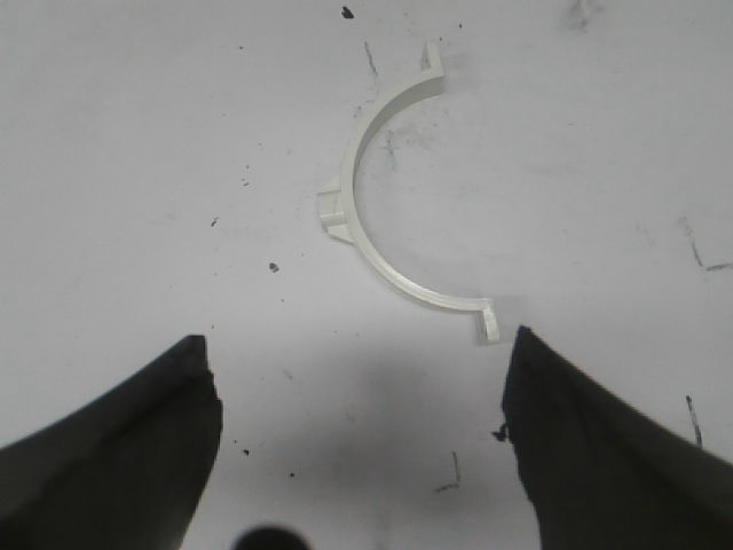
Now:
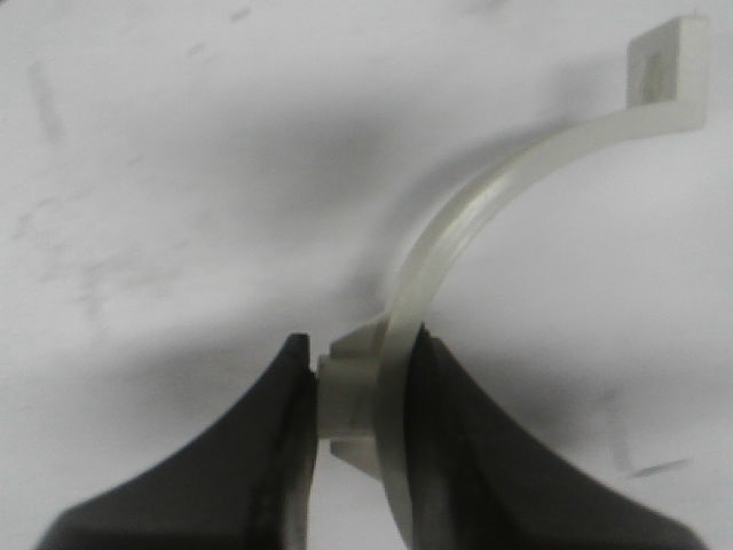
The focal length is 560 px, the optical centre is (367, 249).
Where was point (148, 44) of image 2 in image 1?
[430, 31]
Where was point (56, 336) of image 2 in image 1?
[371, 168]
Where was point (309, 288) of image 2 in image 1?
[505, 152]
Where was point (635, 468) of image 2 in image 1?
[704, 265]
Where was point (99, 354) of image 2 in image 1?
[391, 179]
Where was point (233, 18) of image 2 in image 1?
[472, 21]
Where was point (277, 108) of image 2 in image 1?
[491, 62]
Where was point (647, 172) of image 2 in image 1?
[692, 102]
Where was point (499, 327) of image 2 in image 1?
[613, 180]
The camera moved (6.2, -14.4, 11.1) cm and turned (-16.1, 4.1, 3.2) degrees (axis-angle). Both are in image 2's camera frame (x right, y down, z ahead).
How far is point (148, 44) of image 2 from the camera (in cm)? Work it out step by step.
In image 1: (430, 31)
Lens distortion: small
Corrected for the turn = (430, 31) rotated by (16.1, -4.1, -3.2) degrees = (378, -180)
Disparity in x = 378 − 148 = 230 px
Pixels from centre = 378 − 367 = 11 px
Depth = (focal length × move right − pixels from centre × move ahead) ÷ disparity = (560 × 6.2 − 11 × 11.1) ÷ 230 = (3472 − 122.1) ÷ 230 = 3349.9 ÷ 230 = 14.6 cm
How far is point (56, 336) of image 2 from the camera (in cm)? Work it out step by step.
In image 1: (371, 168)
Lens distortion: small
Corrected for the turn = (371, 168) rotated by (16.1, -4.1, -3.2) degrees = (320, -4)
Disparity in y = -4 − 336 = -340 px
Pixels from centre = -4 − 249 = -253 px
Depth = (focal length × move down − pixels from centre × move ahead) ÷ disparity = (560 × (-14.4) − (-253) × 11.1) ÷ (-340) = (-8064 − (-2808.3)) ÷ (-340) = -5255.7 ÷ (-340) = 15.5 cm
